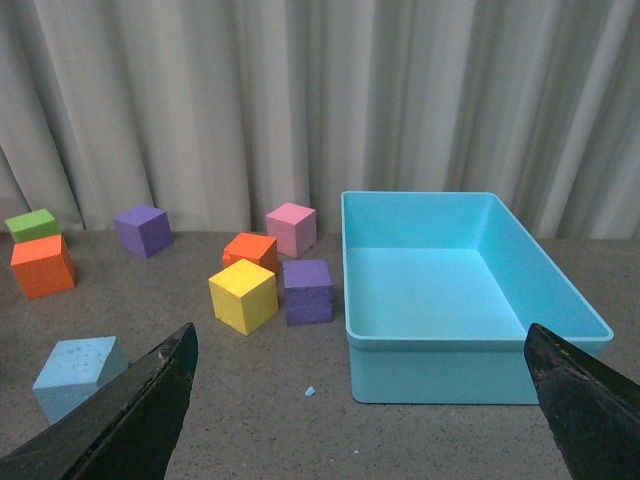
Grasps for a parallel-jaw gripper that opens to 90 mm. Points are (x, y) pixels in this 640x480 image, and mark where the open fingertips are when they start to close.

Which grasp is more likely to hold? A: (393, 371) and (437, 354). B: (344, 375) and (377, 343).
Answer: B

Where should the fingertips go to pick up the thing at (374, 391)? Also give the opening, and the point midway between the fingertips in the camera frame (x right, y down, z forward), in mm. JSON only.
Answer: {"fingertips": [[333, 323], [358, 326]], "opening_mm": 25, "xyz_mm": [26, 81, 403]}

